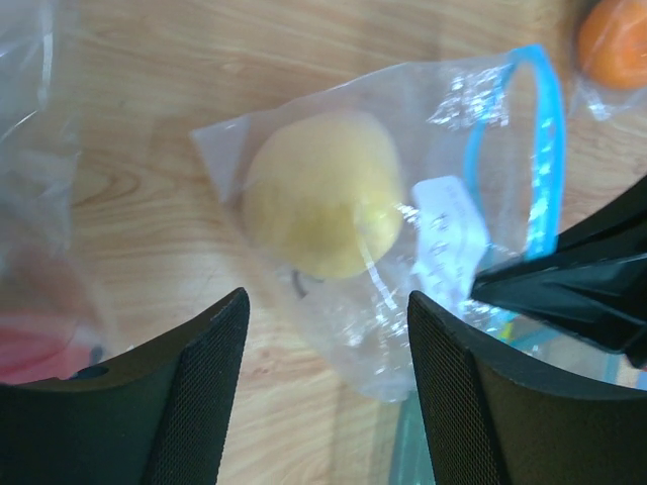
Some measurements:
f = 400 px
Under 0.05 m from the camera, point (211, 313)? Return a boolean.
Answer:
false
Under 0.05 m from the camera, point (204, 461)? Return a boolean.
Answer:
false
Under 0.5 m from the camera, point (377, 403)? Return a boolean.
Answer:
true
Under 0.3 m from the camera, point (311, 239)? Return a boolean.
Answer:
true
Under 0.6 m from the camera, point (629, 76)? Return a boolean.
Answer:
true
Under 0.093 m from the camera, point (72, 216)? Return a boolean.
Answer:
false
